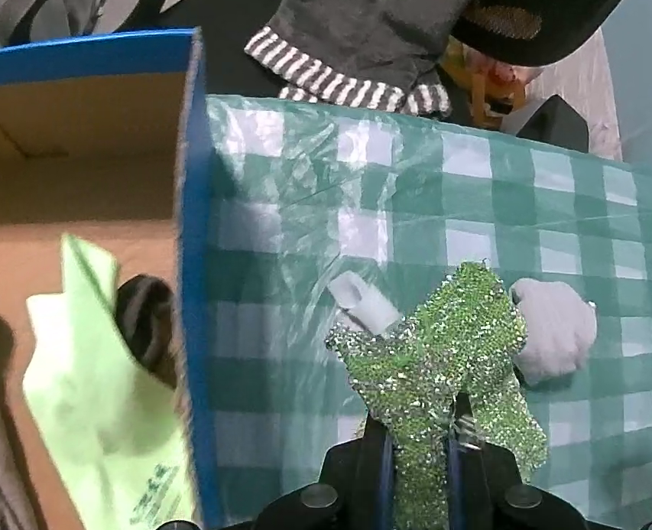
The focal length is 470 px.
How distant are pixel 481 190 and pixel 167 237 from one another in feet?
0.65

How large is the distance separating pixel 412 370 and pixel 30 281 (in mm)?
238

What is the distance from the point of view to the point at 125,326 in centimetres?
20.3

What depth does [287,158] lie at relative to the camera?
28.0 cm

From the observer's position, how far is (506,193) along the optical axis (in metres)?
0.30

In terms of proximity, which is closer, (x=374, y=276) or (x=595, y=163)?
(x=374, y=276)

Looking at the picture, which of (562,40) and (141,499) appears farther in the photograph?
(562,40)

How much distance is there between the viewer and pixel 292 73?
527 mm

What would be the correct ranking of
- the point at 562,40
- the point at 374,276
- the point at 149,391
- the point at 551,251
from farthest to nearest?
1. the point at 562,40
2. the point at 551,251
3. the point at 374,276
4. the point at 149,391

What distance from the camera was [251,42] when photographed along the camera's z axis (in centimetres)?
53.9

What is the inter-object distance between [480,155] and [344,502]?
0.27 m

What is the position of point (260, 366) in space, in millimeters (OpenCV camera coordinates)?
(-37, 55, 254)

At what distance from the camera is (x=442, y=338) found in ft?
0.41

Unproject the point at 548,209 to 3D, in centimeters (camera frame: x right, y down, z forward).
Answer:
(15.5, -4.0, 30.2)

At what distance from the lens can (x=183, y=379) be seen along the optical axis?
13.9 cm

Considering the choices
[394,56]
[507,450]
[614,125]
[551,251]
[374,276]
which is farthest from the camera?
[614,125]

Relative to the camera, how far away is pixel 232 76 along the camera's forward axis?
20.95 inches

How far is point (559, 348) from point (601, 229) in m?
0.12

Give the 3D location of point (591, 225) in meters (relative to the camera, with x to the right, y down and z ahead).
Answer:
(0.195, -0.031, 0.306)

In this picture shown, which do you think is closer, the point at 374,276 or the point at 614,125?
the point at 374,276

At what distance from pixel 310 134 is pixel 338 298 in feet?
0.34

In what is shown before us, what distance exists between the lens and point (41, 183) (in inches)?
9.89

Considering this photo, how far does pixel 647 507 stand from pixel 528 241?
0.24 meters
